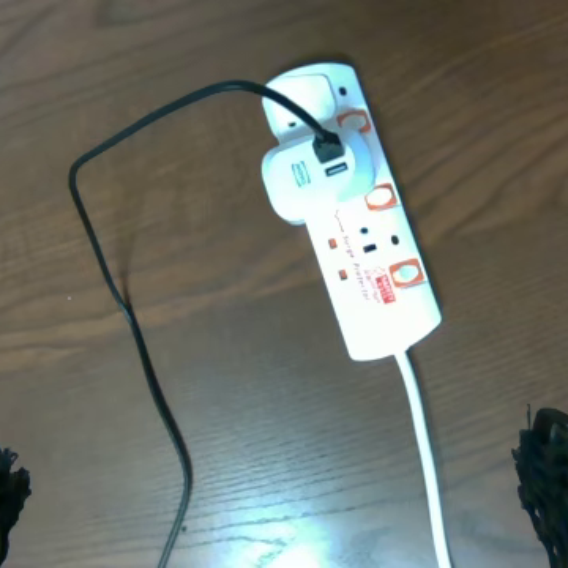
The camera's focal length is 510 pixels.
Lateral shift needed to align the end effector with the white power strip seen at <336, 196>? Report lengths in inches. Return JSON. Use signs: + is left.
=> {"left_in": -2.1}
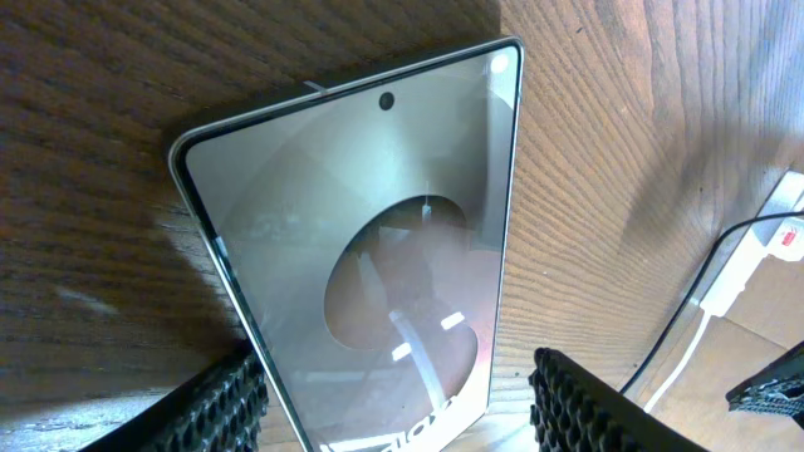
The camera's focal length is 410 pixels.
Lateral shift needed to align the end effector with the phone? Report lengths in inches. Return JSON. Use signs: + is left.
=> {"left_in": 0.4}
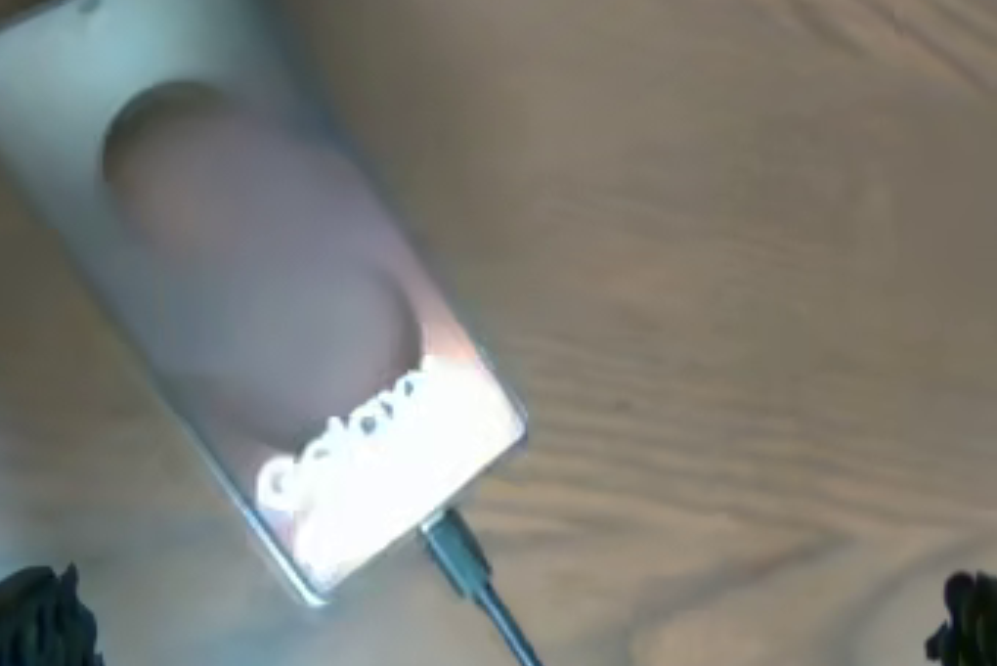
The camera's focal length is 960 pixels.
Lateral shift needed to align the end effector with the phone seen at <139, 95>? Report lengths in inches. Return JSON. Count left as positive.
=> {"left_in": 3.9}
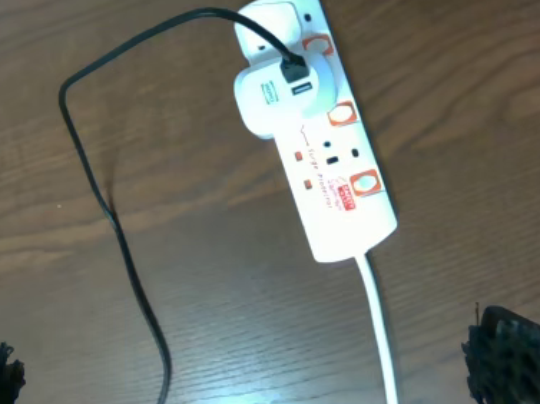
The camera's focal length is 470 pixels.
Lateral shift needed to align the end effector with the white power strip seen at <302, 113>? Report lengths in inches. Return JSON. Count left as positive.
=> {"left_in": -2.1}
